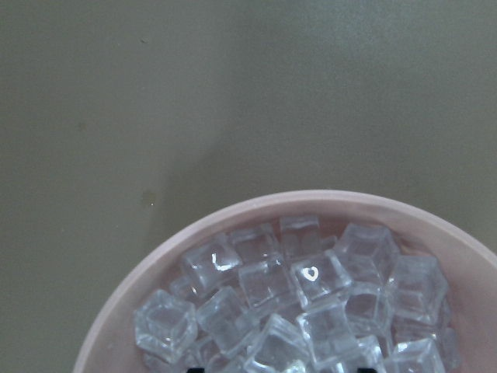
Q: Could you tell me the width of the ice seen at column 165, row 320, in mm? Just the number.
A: 32
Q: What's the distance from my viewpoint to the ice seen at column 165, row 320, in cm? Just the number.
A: 17.6
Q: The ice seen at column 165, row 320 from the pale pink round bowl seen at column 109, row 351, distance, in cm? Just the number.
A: 2.7
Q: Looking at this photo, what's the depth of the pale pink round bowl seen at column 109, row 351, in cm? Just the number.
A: 16.1
